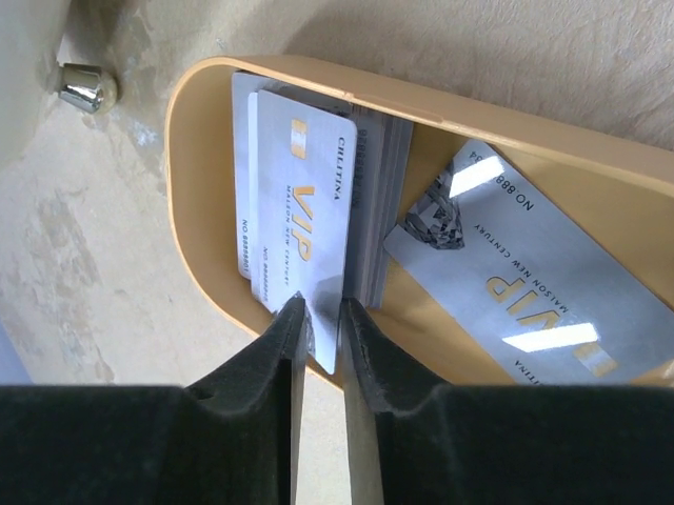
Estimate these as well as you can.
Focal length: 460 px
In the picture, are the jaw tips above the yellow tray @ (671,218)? No.
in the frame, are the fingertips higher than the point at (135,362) Yes.
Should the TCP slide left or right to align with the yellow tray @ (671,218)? Right.
